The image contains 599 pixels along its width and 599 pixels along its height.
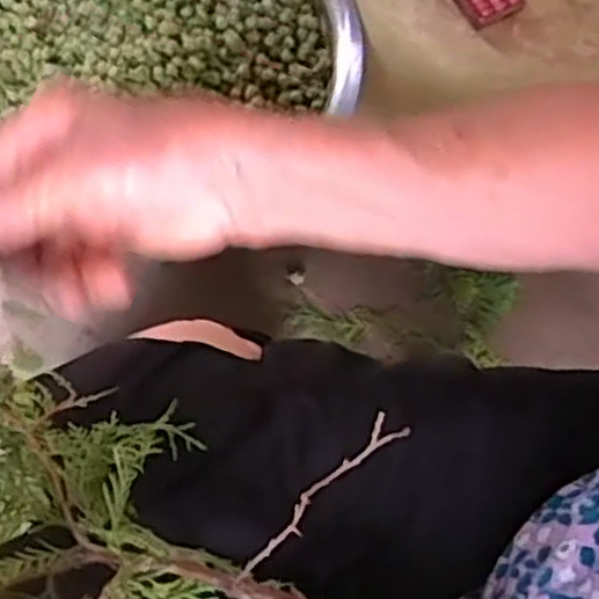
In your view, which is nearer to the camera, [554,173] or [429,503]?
[554,173]

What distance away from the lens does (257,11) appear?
0.856m

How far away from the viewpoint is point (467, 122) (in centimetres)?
34.0

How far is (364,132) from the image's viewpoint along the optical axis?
32.8cm

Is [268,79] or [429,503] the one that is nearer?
[429,503]

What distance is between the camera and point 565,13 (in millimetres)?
790

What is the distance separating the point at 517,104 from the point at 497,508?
18.0 centimetres

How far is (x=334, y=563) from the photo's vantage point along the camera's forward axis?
400 mm

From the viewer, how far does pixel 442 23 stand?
780 mm

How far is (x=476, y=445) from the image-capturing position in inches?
15.40

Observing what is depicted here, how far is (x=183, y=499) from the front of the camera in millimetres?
393

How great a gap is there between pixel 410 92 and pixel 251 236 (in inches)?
19.51

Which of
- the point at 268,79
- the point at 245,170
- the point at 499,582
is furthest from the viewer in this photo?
the point at 268,79

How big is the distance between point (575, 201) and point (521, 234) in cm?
2.5

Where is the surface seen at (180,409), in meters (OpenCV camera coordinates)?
(-0.057, 0.052, 0.388)

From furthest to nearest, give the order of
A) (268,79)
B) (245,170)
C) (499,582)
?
(268,79) > (499,582) > (245,170)

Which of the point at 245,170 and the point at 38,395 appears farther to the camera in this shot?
the point at 38,395

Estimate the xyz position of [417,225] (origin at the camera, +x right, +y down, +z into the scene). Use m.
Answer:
(0.049, -0.031, 0.354)

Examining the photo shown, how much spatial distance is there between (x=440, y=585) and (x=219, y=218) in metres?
0.205

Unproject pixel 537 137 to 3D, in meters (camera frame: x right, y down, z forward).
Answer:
(0.092, -0.064, 0.335)

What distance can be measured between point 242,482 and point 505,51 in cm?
54.1

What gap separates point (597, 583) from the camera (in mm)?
328

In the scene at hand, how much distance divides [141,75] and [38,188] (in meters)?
0.491
